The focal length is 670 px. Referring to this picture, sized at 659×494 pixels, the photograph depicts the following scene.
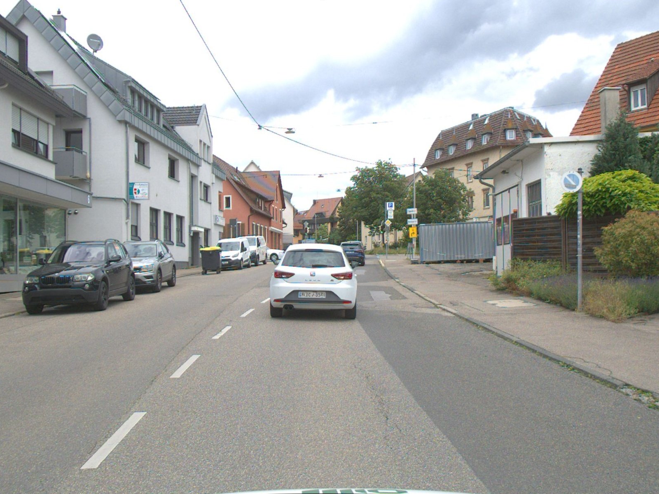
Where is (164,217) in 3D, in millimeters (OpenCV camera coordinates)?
(-9348, -1556, 37510)

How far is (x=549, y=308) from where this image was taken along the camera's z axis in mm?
14158

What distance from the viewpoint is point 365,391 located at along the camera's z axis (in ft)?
22.5

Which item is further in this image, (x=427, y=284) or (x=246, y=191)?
(x=246, y=191)

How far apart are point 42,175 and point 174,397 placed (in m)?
16.4

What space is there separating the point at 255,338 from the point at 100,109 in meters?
24.5

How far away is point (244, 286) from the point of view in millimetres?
22668

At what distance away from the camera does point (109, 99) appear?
31371 millimetres

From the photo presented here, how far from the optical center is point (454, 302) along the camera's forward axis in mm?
16555

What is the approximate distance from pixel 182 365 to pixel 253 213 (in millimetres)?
57297

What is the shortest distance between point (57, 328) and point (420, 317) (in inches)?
281

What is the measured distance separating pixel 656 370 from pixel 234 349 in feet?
17.7

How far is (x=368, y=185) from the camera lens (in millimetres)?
79361

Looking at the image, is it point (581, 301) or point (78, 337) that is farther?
point (581, 301)

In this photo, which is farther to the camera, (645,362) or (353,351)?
(353,351)

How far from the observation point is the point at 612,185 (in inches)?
637

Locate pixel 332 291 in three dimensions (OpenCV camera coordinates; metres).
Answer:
(0.05, 0.78, 12.34)

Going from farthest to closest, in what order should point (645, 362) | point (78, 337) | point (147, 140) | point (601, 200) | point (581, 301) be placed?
1. point (147, 140)
2. point (601, 200)
3. point (581, 301)
4. point (78, 337)
5. point (645, 362)

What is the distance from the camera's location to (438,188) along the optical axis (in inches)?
2684

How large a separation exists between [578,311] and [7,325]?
1150 centimetres

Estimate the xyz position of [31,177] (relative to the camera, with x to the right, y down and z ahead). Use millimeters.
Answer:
(-9084, -2019, 20140)

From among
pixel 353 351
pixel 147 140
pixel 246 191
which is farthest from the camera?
pixel 246 191

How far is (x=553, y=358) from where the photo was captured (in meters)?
9.19
